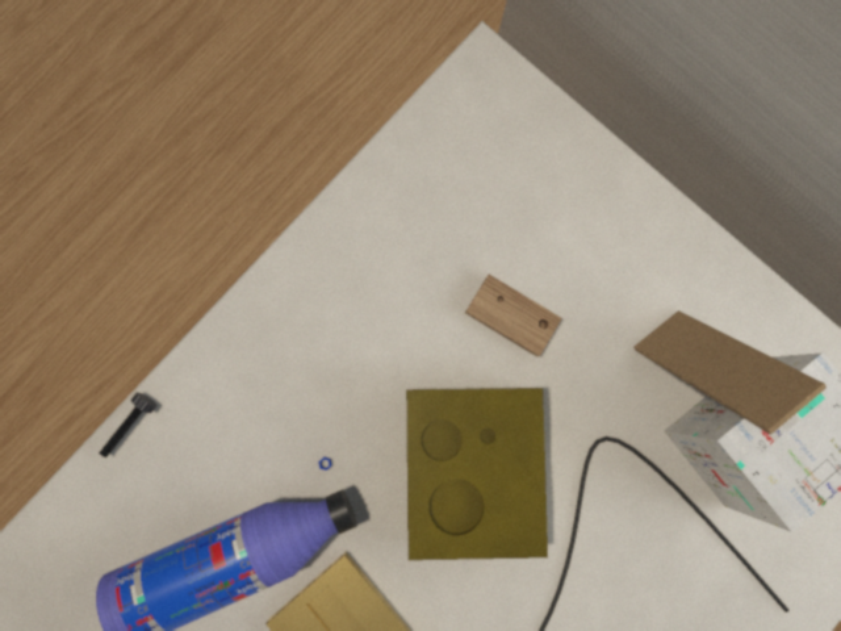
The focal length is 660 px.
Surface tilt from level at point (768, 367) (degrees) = 56
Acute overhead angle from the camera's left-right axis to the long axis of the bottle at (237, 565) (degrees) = 23
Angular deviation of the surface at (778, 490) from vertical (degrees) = 90
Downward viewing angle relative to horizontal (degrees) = 84
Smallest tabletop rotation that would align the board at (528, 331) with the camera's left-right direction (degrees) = 31
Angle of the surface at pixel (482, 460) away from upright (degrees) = 90
